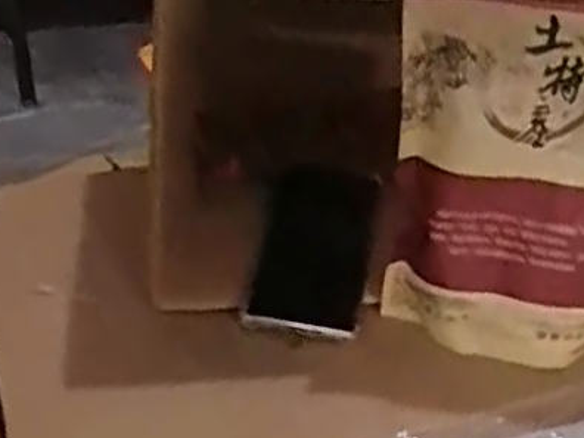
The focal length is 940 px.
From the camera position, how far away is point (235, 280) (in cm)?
77.5

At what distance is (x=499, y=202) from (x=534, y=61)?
9.3 centimetres

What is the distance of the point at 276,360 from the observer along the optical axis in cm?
62.1

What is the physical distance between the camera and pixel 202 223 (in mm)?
739

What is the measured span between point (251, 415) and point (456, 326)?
0.488 ft

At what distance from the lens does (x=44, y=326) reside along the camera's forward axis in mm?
679

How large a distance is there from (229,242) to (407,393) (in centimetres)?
20.6

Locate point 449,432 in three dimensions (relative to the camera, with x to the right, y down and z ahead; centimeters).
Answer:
(9.7, 13.2, 57.0)

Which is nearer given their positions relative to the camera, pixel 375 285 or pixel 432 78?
pixel 432 78

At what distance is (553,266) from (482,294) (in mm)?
50

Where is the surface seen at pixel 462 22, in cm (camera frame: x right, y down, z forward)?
(9.9, -11.4, 54.3)

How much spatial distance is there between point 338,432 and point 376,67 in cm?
42.9

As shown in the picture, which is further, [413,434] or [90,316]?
[90,316]

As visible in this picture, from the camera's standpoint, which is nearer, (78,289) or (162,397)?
(162,397)

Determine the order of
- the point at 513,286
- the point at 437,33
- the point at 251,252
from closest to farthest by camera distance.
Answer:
the point at 437,33 < the point at 513,286 < the point at 251,252

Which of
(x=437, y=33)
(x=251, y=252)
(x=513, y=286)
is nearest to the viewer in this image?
(x=437, y=33)

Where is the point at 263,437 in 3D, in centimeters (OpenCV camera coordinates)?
(-1.7, 13.2, 56.6)

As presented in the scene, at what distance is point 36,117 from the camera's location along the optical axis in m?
2.351

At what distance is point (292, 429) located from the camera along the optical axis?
0.567 metres

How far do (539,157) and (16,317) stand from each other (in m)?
0.387

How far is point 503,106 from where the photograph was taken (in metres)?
0.552

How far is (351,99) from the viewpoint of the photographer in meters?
0.846

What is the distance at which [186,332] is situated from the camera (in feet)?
2.074
